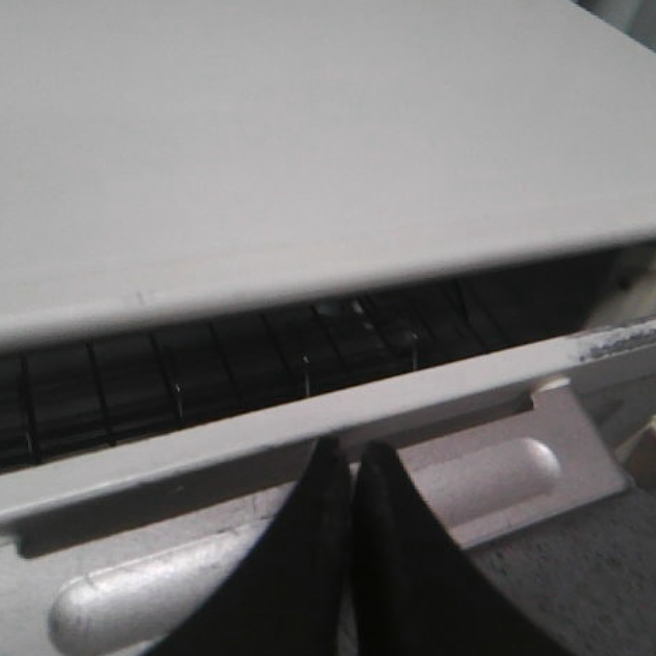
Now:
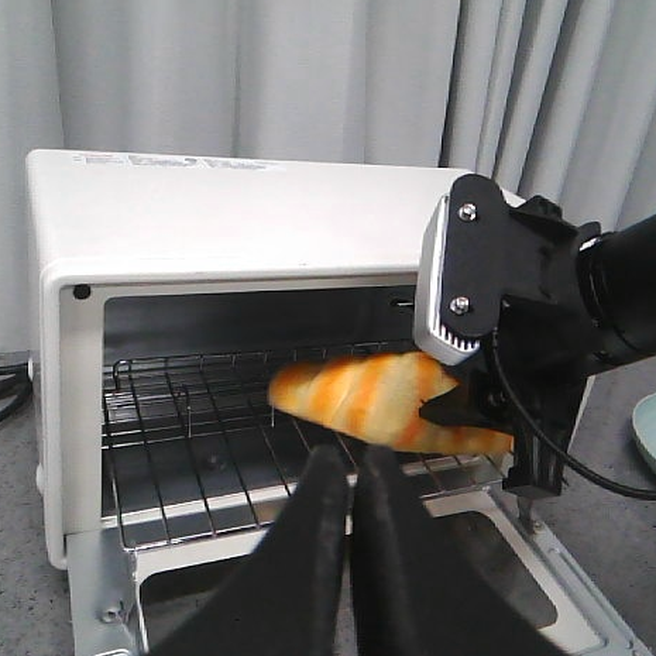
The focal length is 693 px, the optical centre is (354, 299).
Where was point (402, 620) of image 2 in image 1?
on the gripper
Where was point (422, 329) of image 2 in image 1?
moved
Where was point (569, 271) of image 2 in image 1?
moved
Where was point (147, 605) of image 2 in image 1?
out of view
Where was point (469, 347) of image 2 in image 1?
moved
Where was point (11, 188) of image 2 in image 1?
out of view
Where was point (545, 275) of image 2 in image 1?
moved
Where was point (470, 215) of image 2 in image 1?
moved
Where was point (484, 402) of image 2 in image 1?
moved
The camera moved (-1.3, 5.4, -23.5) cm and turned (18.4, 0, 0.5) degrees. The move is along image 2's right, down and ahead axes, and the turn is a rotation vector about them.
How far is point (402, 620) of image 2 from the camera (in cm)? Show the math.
In image 1: it moves with the camera, so can't triangulate
Depth ≈ 6.7 cm
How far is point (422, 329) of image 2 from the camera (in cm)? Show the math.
In image 1: it moved, so can't triangulate
Depth ≈ 26.3 cm
